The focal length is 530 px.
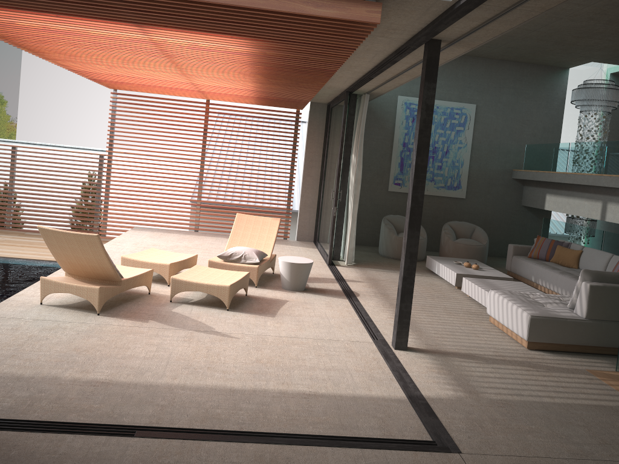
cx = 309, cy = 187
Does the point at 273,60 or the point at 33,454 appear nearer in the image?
the point at 33,454

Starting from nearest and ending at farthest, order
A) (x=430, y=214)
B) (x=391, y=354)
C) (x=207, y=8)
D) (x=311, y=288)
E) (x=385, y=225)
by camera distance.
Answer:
(x=207, y=8) → (x=391, y=354) → (x=311, y=288) → (x=385, y=225) → (x=430, y=214)

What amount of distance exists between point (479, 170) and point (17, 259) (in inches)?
358

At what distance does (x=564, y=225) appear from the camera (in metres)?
11.0

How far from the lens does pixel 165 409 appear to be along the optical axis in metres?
3.53

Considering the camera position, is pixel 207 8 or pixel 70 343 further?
pixel 70 343

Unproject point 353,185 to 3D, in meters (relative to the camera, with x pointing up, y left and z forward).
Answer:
(0.03, -0.75, 9.17)

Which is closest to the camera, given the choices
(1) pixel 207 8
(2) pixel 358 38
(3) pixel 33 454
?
(3) pixel 33 454

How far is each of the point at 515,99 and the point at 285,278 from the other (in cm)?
738

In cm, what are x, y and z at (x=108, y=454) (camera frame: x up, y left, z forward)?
(-147, 110, 293)

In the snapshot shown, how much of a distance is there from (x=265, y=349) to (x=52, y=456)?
2.18 meters

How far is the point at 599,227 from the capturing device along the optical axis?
11689 mm

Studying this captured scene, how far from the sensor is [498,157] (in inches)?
461

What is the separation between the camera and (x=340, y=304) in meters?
6.60

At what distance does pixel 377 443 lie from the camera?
10.9ft

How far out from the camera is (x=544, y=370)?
4.95m

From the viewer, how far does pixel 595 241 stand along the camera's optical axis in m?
9.94

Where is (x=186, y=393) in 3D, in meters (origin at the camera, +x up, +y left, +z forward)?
(-1.47, 0.88, 3.80)

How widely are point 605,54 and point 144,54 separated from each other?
28.4ft

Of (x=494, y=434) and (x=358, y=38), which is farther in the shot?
(x=358, y=38)

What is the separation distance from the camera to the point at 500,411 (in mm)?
3978

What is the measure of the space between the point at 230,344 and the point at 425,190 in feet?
24.9

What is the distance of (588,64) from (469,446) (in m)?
10.7
